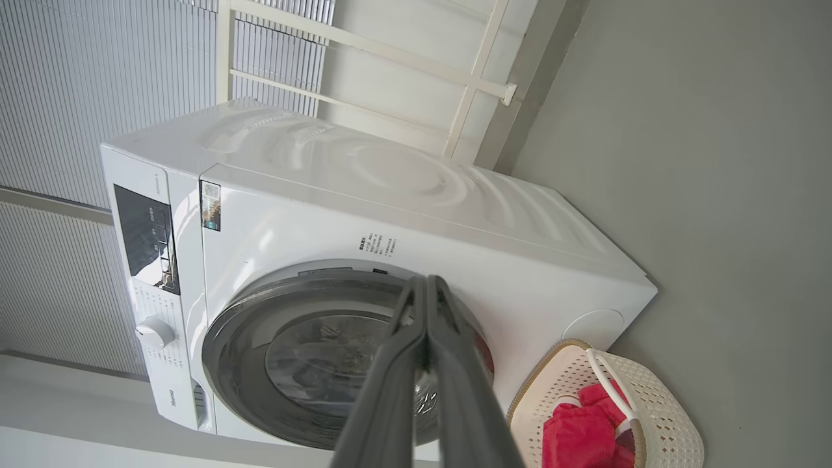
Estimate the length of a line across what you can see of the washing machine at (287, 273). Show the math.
Actual span ≈ 88.9 cm
Opposite edges: (132, 308), (574, 209)
Span in pixels = √((574 − 132)² + (308 − 209)²) = 453 px
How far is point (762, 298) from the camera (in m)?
0.391
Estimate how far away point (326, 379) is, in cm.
64.8
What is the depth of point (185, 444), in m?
1.807
